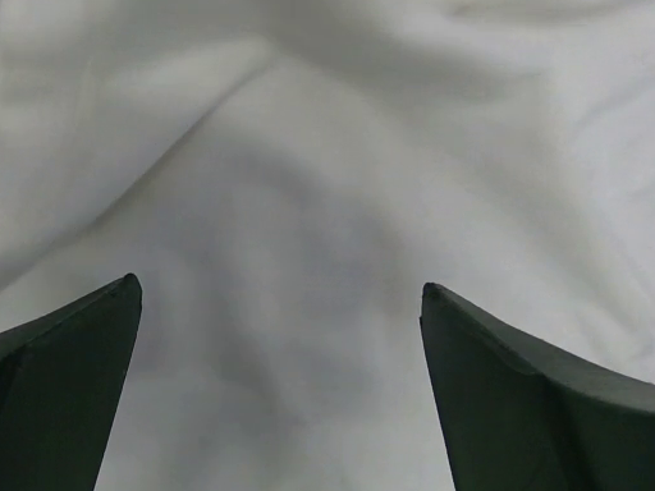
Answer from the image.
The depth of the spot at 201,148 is 6.7 inches.
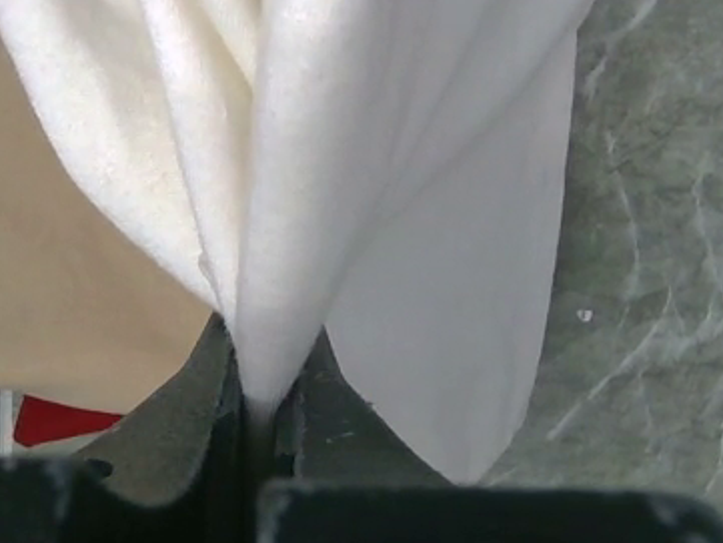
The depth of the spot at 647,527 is 1.3 inches.
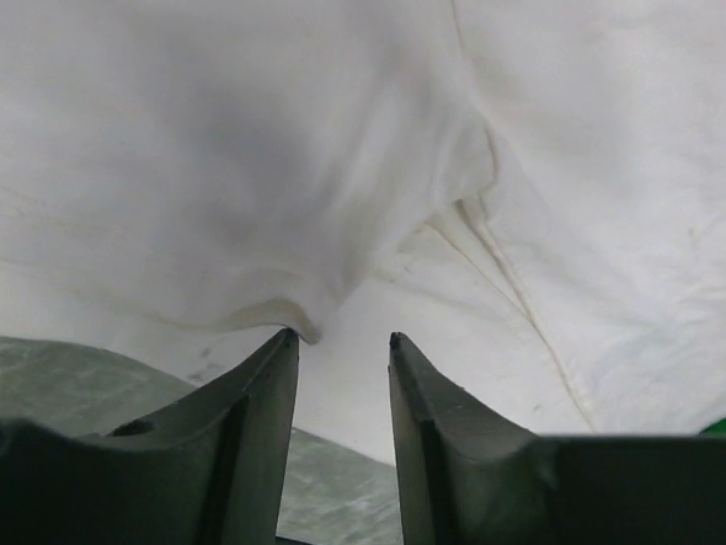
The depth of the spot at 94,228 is 5.0 inches.
